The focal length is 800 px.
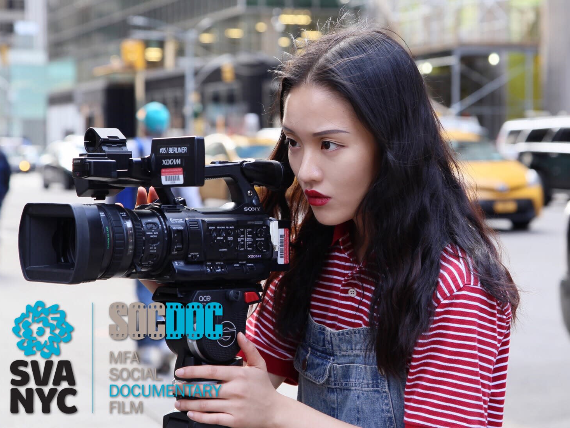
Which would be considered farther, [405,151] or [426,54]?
[426,54]

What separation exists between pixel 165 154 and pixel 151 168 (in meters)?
0.04

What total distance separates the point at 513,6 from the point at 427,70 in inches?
187

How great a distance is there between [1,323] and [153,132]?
2.20 metres

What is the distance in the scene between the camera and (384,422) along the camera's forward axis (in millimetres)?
1610

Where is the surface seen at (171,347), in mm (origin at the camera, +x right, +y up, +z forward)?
(-240, -283, 1683)

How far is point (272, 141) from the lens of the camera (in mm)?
14892

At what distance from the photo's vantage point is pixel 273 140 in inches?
580

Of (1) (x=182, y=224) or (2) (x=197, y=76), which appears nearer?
(1) (x=182, y=224)

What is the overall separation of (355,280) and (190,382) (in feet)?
1.37

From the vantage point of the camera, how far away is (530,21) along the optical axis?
32091mm

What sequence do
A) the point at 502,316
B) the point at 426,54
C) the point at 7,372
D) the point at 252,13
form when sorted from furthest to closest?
the point at 252,13
the point at 426,54
the point at 7,372
the point at 502,316

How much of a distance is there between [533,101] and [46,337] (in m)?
32.6

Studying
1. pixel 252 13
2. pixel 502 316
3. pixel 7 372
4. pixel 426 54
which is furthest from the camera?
pixel 252 13

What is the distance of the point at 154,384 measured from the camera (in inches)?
65.4

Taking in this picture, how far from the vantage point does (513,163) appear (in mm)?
13116

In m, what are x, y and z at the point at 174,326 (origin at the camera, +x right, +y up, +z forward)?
(-0.23, -0.23, 1.63)

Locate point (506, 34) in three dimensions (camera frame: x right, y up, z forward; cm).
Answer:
(888, 720, 3180)

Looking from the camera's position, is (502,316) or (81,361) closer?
(502,316)

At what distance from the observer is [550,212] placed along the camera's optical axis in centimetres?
1707

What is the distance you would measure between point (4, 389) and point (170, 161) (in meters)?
3.81

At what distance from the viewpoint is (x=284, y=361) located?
1.88 metres

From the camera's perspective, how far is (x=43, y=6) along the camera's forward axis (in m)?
79.7
